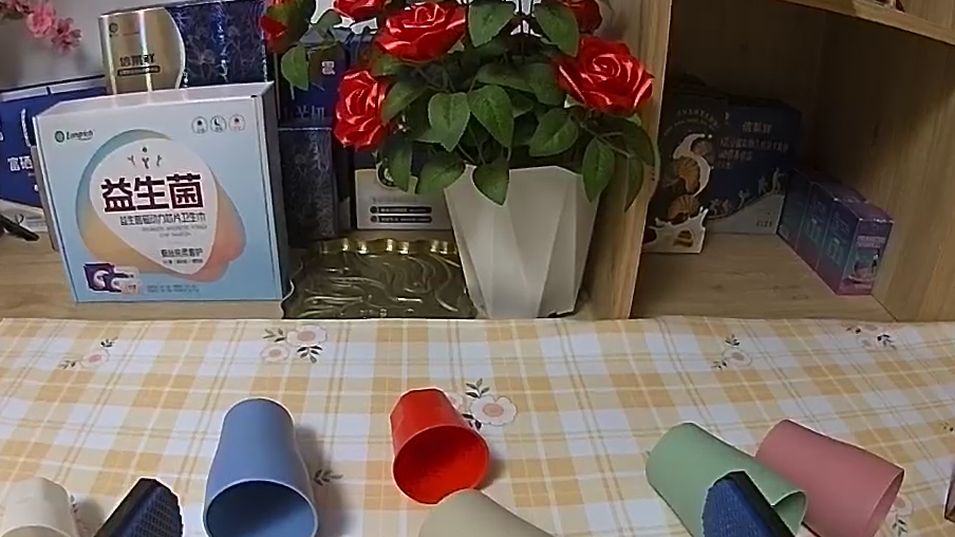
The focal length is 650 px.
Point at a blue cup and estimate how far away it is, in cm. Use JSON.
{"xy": [263, 518], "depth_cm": 40.3}
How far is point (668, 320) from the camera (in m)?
0.637
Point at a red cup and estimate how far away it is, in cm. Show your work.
Pixel: (439, 451)
Endpoints: (393, 448), (486, 444)
Size in the image = sqrt((486 - 393)**2 + (448 - 444)**2) = 93 px
Physical size ~ 6.5 cm
Depth = focal length * physical size / size in the image = 650 * 6.5 / 93 = 45.4 cm
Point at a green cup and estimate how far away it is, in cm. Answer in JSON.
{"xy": [692, 457], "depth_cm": 39.9}
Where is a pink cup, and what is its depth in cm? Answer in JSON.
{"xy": [850, 489], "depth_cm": 35.4}
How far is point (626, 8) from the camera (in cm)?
53.8
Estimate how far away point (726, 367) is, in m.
0.575
